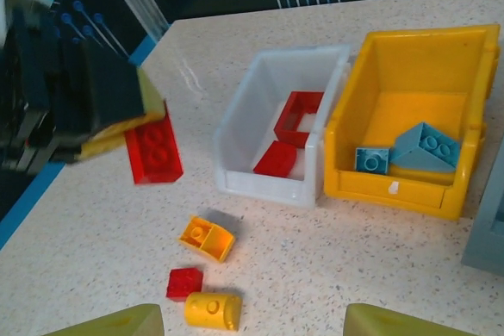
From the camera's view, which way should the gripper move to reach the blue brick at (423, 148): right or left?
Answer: right
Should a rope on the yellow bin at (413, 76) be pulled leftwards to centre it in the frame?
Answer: yes
